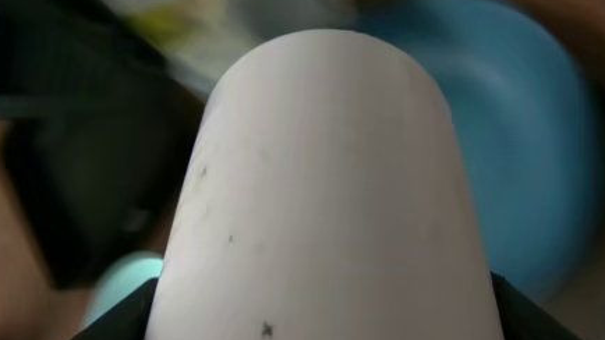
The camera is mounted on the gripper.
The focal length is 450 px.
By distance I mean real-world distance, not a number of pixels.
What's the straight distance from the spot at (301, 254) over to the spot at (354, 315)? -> 0.5 in
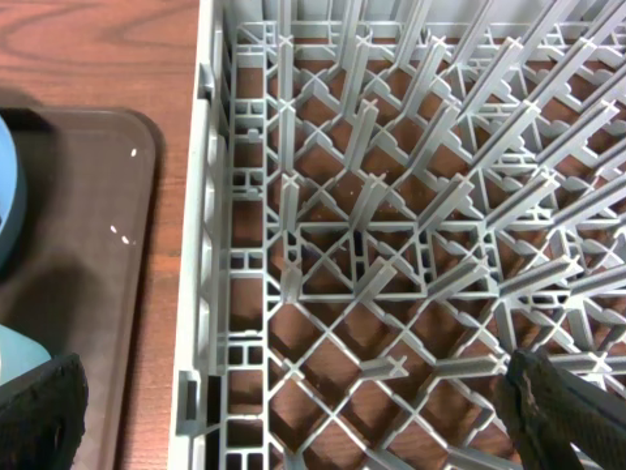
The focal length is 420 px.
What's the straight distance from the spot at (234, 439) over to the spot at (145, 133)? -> 9.7 in
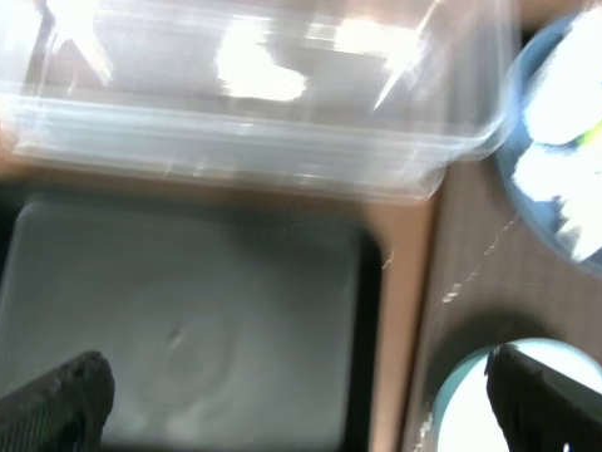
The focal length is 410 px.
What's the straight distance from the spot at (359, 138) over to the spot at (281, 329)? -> 5.9 in
